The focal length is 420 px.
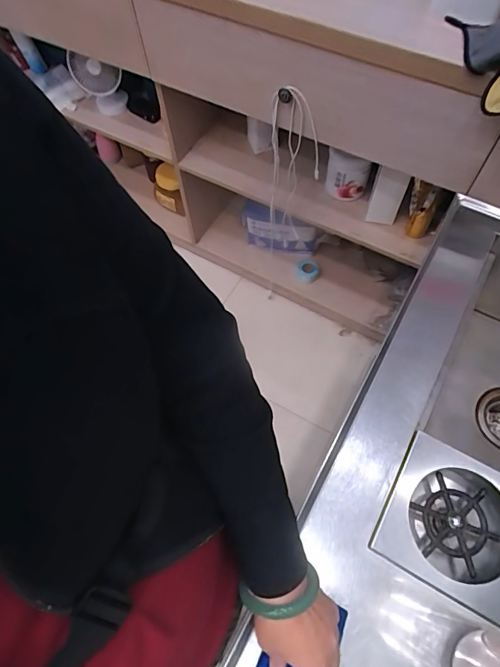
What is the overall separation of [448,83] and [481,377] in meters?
0.473

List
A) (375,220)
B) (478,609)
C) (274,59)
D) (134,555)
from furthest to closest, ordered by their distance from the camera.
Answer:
(375,220), (274,59), (478,609), (134,555)

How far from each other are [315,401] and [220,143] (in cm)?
84.6

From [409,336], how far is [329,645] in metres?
0.352

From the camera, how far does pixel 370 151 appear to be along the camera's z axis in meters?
0.802

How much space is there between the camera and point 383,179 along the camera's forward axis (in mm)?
912

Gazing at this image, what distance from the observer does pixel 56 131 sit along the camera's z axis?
7.81 inches

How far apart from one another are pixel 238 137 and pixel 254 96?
376 millimetres

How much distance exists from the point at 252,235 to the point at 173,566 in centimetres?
116.3

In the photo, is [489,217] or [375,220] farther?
[375,220]

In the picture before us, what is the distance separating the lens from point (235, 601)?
369 mm

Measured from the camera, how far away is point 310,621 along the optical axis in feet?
1.143

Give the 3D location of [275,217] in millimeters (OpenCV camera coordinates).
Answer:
(76, -344, 1249)

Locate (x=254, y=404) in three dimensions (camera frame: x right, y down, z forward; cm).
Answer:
(0.4, 5.8, 33.9)

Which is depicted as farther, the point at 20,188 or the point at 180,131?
the point at 180,131

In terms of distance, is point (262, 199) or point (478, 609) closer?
point (478, 609)

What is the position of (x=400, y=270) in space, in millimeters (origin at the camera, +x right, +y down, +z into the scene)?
(457, -191, 1261)

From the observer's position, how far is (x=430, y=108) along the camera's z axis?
64.3 centimetres

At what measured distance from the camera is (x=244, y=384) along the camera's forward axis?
33.4cm

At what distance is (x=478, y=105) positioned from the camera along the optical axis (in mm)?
609

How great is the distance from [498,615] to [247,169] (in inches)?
39.45

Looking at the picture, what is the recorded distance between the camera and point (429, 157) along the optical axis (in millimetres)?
753

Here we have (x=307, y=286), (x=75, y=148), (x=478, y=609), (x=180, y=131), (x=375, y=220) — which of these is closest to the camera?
(x=75, y=148)
